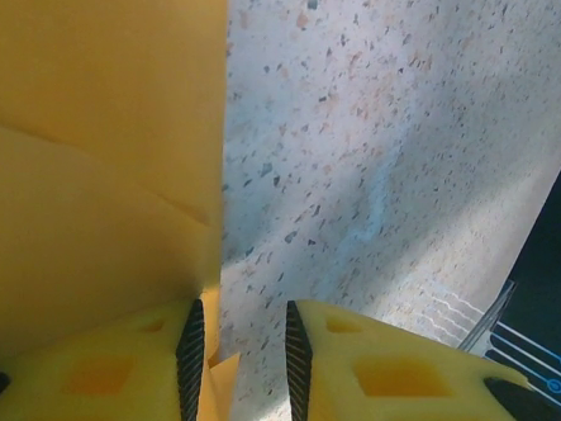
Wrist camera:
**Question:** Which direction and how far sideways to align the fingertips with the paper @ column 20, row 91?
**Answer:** Around 0.025 metres left.

